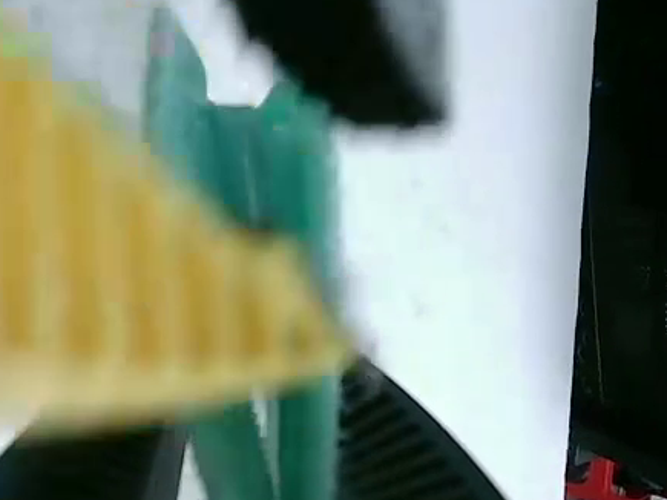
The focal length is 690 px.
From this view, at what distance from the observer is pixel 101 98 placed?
268 millimetres

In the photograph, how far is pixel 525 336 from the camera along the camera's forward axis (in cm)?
46.1

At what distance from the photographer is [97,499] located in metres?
0.089

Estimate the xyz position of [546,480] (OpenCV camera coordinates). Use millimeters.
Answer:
(147, 160, 490)

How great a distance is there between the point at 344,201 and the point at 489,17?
15.4 centimetres

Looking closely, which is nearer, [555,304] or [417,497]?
[417,497]

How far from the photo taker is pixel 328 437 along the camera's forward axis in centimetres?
10.0

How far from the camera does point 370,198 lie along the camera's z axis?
367mm

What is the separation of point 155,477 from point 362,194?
27.6 centimetres

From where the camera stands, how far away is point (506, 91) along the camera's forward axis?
0.431 meters

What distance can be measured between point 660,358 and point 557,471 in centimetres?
17.0

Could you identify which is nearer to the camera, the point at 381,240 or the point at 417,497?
the point at 417,497

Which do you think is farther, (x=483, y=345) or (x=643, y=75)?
(x=643, y=75)

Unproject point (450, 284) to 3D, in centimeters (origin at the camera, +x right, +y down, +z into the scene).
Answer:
(6.8, 2.0, 41.2)

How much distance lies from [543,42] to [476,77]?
0.069m

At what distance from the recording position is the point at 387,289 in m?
0.379

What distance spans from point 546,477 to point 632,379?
0.582 ft

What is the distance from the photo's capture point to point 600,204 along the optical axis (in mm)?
656

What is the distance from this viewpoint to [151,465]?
0.098m

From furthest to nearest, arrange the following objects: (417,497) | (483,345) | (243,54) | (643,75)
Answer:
(643,75), (483,345), (243,54), (417,497)

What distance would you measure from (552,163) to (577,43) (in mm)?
82

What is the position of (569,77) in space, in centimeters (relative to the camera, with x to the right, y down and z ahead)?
(15.5, -11.4, 47.0)

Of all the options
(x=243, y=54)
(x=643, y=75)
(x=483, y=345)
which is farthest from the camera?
(x=643, y=75)
